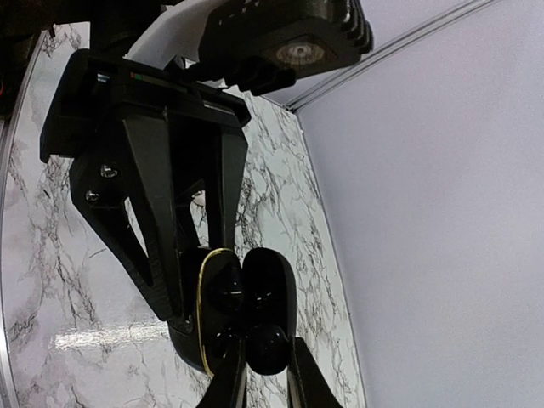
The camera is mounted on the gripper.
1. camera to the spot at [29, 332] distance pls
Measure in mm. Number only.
217
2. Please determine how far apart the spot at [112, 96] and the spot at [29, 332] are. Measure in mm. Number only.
291
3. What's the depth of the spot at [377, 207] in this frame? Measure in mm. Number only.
713
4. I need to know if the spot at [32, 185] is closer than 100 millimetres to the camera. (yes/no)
No
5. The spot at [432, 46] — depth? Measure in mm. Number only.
635
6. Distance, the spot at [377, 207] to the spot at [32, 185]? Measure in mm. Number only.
718
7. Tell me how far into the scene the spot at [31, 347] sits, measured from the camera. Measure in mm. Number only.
213
